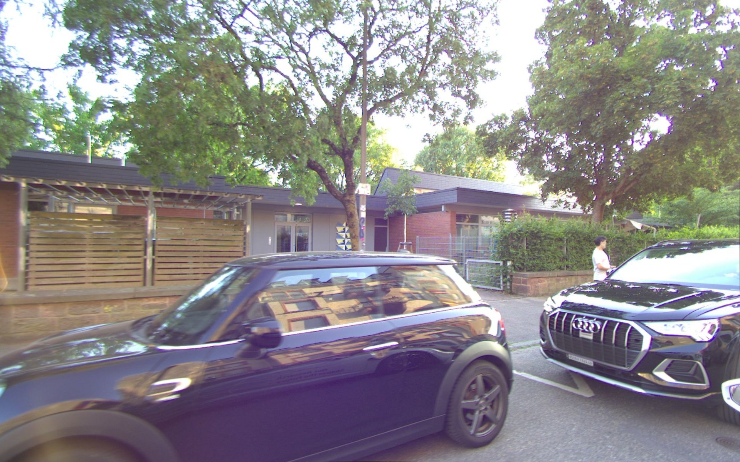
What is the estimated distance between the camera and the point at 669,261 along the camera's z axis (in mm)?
5276

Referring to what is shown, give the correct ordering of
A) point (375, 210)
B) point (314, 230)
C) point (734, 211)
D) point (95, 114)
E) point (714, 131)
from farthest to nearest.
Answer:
point (734, 211) → point (375, 210) → point (314, 230) → point (714, 131) → point (95, 114)

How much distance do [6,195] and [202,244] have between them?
9772mm

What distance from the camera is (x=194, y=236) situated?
8.38 metres

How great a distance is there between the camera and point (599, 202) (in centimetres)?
1495

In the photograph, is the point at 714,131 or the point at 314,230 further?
the point at 314,230

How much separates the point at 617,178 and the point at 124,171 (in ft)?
59.0

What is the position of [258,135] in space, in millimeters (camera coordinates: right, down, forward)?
(-1918, -1582, 6328)

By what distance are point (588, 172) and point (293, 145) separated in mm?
13035

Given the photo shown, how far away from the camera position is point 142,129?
22.1ft

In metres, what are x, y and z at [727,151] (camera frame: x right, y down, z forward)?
(13.94, -3.11, 14.92)

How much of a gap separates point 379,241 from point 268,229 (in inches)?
291

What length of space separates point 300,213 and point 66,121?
2793cm

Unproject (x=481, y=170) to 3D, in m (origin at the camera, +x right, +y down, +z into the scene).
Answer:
(18.18, -10.14, 63.35)

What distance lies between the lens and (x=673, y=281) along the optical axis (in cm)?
395

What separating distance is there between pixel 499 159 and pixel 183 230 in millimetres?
62722

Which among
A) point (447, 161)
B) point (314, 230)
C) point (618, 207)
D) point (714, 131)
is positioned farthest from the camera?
point (447, 161)

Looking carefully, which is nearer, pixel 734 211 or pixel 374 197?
pixel 374 197

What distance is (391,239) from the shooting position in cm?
2308

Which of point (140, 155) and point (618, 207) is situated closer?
point (140, 155)

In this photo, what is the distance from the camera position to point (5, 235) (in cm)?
1276

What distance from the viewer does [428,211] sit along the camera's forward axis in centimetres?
2016

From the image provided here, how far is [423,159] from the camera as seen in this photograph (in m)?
65.8
